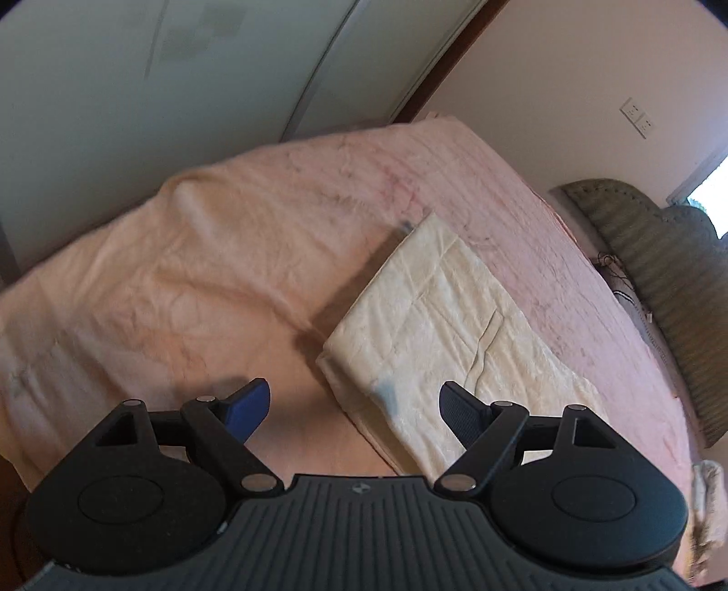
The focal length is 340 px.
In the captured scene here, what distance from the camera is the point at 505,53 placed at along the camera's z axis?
3.628ft

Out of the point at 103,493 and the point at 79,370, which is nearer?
the point at 103,493

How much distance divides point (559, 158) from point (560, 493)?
1621mm

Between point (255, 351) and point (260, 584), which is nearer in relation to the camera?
point (260, 584)

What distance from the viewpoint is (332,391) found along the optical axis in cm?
19.1

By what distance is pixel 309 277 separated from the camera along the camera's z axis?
223 mm

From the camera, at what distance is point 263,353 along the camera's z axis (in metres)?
0.18

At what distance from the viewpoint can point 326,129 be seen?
1.06 metres

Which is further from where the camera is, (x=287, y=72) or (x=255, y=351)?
(x=287, y=72)

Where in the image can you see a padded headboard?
(655, 255)

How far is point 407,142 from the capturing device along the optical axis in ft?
1.40

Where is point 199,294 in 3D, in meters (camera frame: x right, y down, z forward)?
(-0.091, -0.006, 0.176)

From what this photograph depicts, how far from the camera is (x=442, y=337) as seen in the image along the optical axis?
25.8cm

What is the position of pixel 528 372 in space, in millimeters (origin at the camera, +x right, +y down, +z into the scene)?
(167, 67, 304)

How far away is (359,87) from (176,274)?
3.587 feet

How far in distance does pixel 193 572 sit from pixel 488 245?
43.6cm

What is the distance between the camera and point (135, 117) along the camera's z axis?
41.7cm

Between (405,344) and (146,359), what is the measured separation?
161mm
